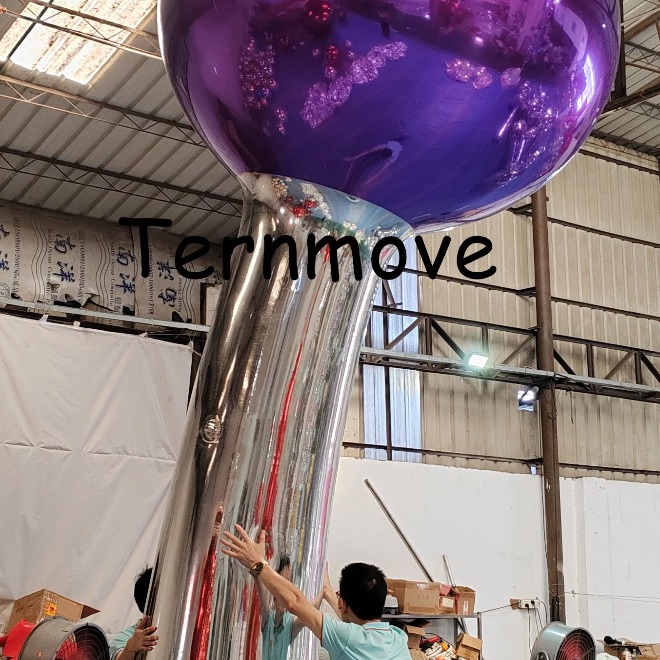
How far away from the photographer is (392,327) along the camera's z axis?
15611 millimetres

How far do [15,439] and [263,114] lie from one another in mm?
9471

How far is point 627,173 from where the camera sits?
59.7 ft

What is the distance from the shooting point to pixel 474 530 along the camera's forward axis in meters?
14.6

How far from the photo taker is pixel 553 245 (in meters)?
17.2

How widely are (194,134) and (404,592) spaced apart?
18.8ft

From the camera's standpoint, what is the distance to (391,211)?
3.21m

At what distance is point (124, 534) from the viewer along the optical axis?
12107mm

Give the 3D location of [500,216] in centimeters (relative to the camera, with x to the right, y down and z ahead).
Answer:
(236, -157, 1668)

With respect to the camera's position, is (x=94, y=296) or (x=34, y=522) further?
(x=94, y=296)

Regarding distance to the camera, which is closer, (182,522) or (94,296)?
(182,522)

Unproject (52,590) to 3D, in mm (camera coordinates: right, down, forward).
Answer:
(-2648, 2492, 11505)

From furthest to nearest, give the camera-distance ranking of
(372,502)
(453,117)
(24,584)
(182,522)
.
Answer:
(372,502) > (24,584) > (182,522) > (453,117)

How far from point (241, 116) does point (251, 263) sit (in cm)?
67

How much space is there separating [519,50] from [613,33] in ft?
1.13

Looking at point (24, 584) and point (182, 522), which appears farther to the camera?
point (24, 584)

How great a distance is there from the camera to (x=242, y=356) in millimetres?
3475

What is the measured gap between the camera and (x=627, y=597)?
1560 centimetres

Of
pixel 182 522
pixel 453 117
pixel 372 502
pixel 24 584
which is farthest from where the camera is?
pixel 372 502

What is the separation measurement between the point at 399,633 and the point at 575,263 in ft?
45.7

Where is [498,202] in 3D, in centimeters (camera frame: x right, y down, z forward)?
(44, -33, 312)

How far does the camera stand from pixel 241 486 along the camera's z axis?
3368mm

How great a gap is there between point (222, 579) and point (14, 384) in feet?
29.4
